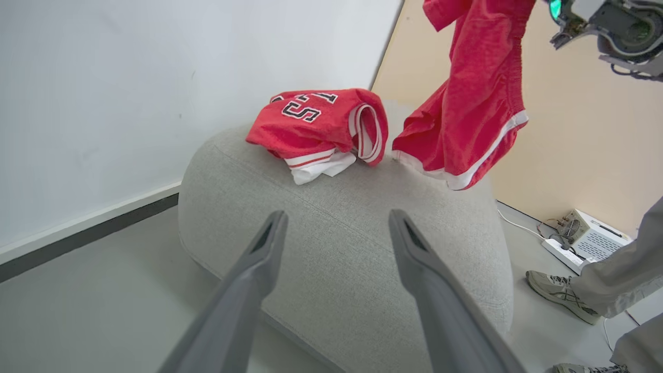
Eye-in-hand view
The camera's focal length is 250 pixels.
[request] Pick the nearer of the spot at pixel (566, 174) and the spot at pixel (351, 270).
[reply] The spot at pixel (351, 270), I think.
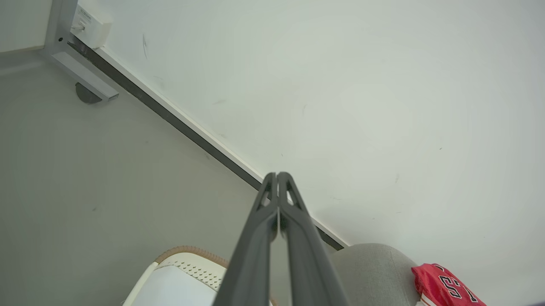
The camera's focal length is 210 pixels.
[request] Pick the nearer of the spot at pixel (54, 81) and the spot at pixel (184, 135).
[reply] The spot at pixel (54, 81), I think.
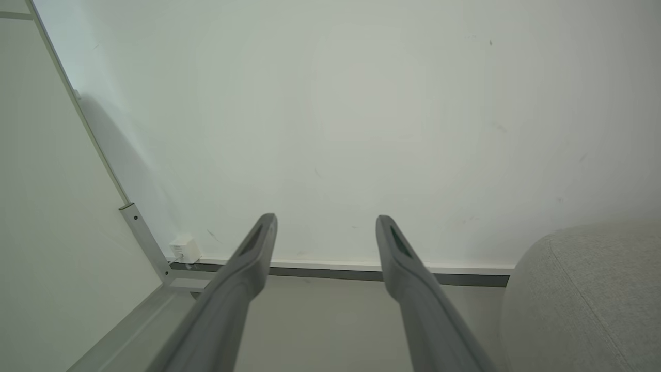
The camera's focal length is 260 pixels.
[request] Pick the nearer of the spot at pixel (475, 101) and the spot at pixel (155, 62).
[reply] The spot at pixel (475, 101), I think.
